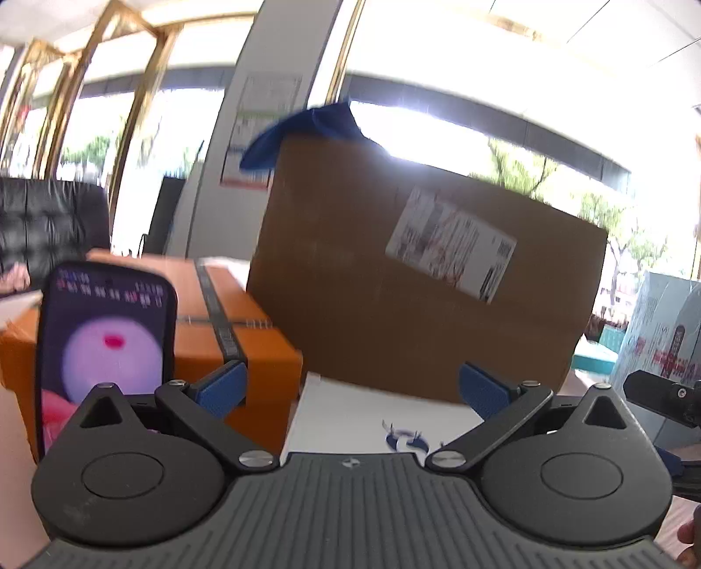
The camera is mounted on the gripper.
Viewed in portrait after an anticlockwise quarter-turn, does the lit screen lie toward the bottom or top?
Bottom.
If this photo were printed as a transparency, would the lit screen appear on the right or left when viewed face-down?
Right.
